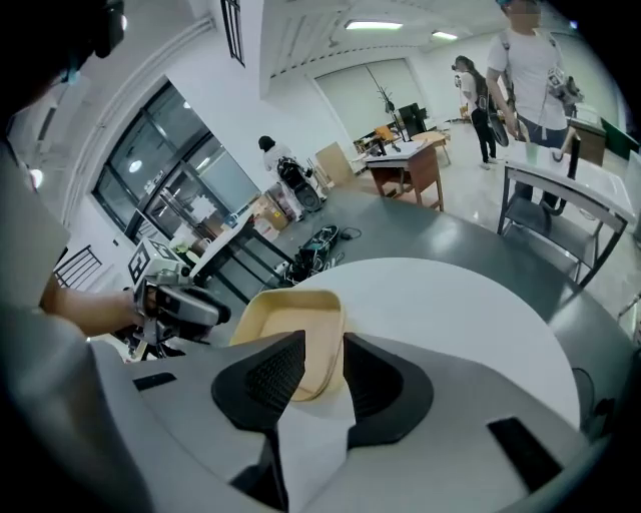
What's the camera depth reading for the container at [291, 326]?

Somewhere near 0.21 metres.

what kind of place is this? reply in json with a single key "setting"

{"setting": "indoor room like a lab or workshop"}

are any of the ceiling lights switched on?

yes, they're on

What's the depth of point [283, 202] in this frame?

Looks like 2.71 metres.

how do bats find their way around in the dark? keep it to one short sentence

most bats use echolocation, making high-pitched calls and listening for the echoes.

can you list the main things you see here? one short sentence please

there's a pale yellow tray, a round white surface, black gripper fingers, some desks, a chair, cardboard boxes and a few people.

